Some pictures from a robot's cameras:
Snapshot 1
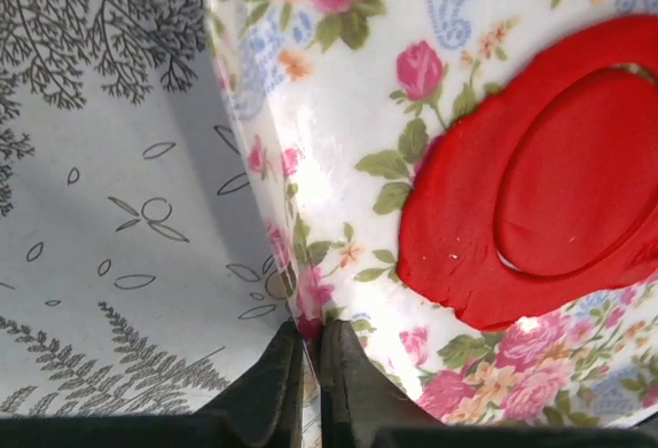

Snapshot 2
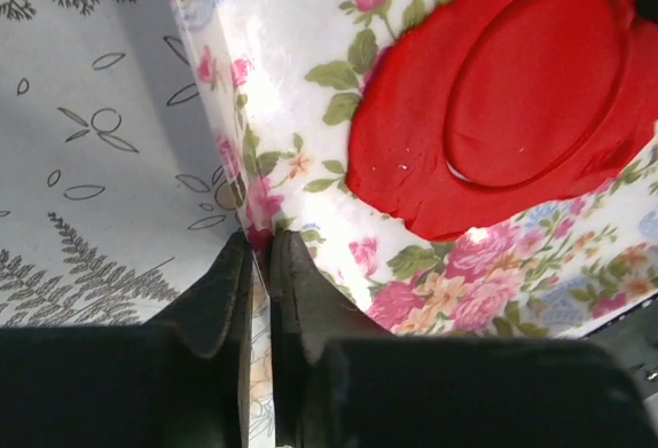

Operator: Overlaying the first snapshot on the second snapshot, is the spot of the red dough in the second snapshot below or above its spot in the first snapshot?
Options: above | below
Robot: above
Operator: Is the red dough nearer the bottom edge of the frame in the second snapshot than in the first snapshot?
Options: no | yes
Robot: no
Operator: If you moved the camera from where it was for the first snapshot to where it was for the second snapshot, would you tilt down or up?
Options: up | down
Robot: down
